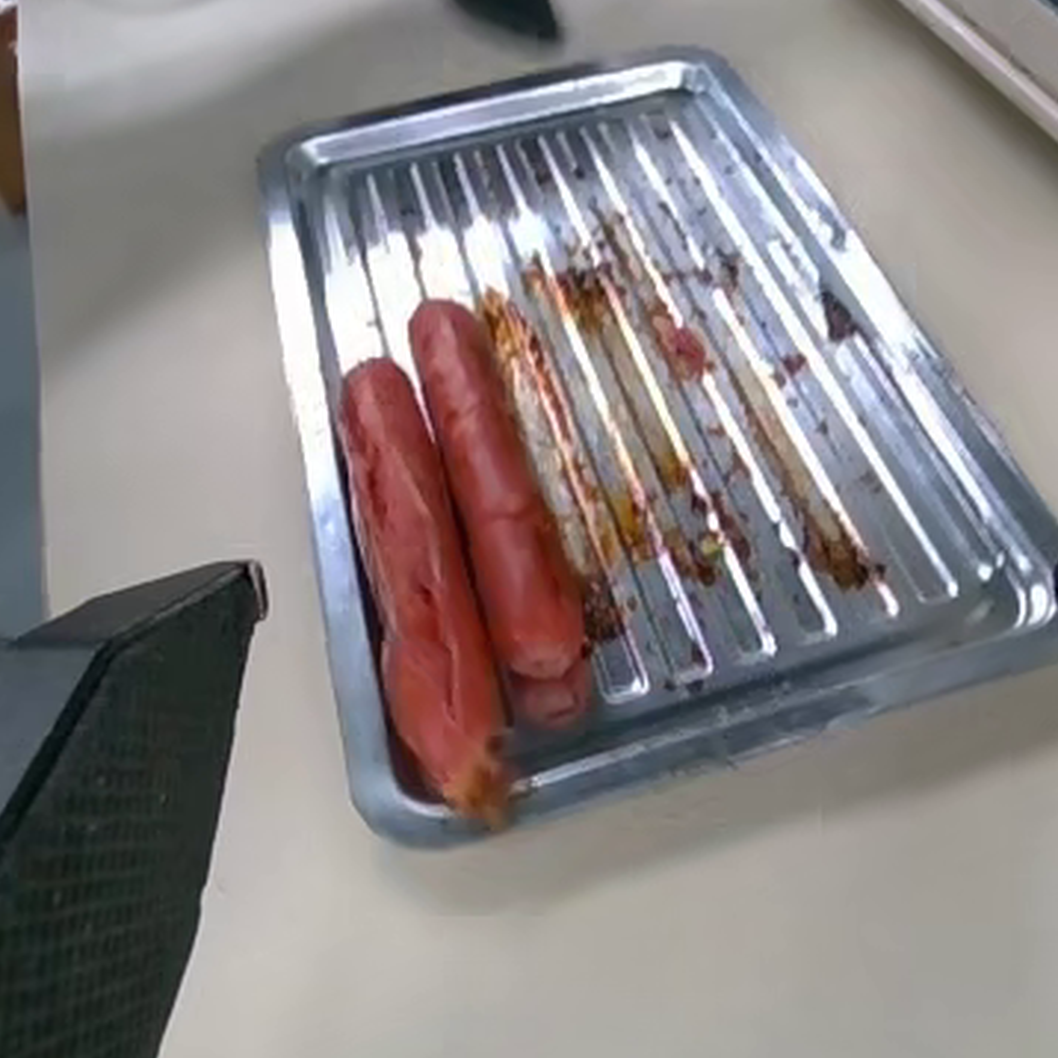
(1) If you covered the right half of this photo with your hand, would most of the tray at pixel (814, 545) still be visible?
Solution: no
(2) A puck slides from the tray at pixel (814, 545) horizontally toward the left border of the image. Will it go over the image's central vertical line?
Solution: yes
